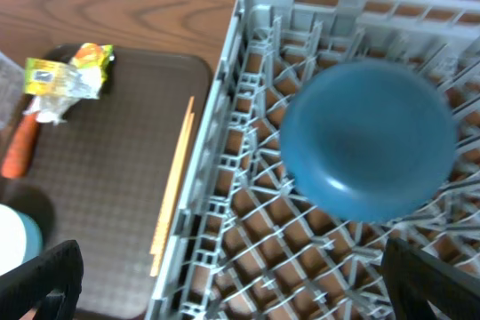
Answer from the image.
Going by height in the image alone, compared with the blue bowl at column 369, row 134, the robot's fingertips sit lower.
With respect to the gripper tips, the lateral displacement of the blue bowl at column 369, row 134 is 140 mm to the right.
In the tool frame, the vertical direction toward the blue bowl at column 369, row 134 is down.
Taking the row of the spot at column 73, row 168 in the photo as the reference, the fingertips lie below it.
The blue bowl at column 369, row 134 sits 303 mm from the camera.
